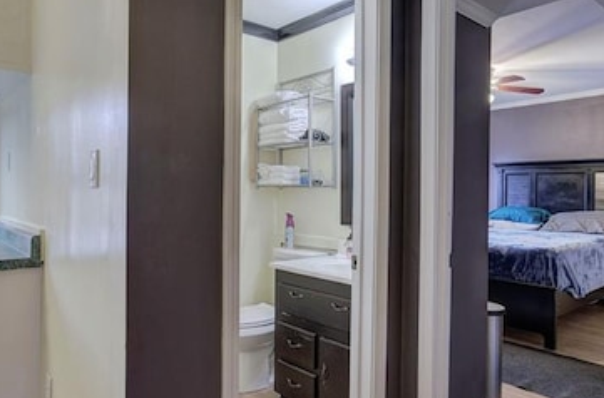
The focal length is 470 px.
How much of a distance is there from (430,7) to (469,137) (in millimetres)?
777

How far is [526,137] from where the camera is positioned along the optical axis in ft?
21.2

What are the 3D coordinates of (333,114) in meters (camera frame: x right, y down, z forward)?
(0.22, -0.57, 3.16)

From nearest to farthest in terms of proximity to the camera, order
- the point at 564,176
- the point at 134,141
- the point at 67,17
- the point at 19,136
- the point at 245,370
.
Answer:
the point at 134,141 < the point at 67,17 < the point at 19,136 < the point at 245,370 < the point at 564,176

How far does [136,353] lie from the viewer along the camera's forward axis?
51.3 inches

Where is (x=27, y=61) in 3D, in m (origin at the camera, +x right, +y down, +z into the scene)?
(-1.28, -0.65, 2.22)

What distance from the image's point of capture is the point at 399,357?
2038 millimetres

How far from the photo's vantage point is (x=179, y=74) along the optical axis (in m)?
1.38

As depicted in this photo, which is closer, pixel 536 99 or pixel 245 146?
pixel 245 146

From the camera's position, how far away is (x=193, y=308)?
142 cm

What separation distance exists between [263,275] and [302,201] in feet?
2.05

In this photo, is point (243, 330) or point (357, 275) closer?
point (357, 275)

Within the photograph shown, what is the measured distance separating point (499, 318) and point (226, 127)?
2.10m

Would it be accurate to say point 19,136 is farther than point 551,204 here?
No

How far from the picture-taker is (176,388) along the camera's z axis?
138 cm

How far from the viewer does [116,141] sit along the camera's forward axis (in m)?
1.33

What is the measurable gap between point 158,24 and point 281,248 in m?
2.27

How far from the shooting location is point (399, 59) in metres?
2.01

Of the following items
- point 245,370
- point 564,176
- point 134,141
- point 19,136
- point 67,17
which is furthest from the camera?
point 564,176

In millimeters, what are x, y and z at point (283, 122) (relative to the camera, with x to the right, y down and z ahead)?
(-124, -523, 3227)

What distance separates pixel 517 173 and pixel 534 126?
0.67m

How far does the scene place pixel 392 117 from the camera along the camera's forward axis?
1.99m

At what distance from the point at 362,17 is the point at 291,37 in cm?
156
